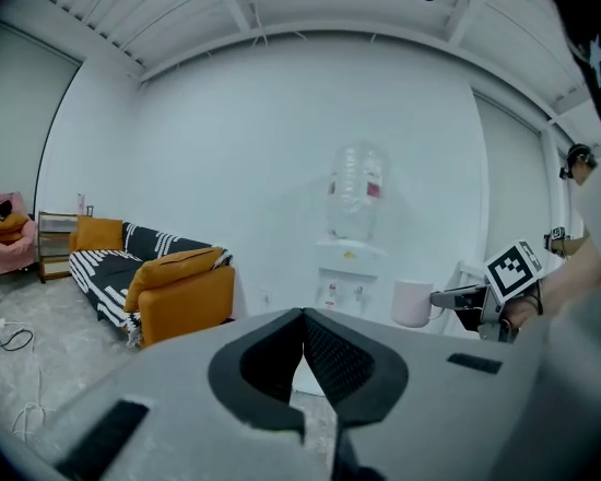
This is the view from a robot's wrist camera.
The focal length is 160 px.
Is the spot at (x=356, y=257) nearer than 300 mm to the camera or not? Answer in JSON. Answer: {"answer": false}
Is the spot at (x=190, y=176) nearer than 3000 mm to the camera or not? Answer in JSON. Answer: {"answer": true}
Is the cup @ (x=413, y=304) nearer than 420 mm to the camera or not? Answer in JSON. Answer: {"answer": true}
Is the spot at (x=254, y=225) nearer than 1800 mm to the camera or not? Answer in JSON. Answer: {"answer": true}
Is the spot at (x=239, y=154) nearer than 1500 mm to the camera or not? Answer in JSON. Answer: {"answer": true}
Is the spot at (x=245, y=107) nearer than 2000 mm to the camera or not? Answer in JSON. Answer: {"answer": true}
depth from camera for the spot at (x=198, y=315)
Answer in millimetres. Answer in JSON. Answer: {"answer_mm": 803}
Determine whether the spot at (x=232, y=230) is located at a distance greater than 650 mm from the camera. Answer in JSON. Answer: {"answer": true}
